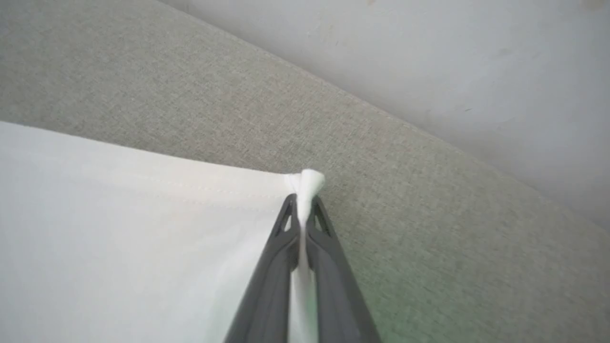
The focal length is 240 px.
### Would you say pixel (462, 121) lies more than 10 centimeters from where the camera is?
yes

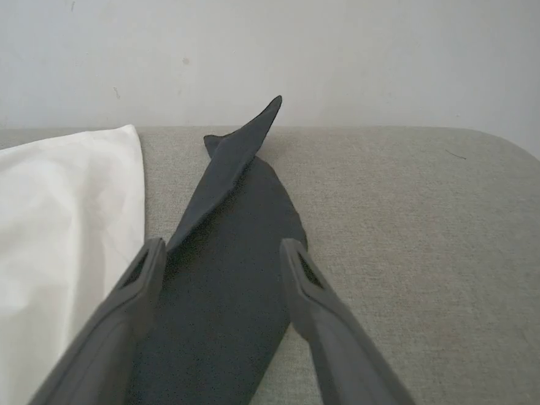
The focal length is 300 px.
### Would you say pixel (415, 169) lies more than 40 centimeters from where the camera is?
no

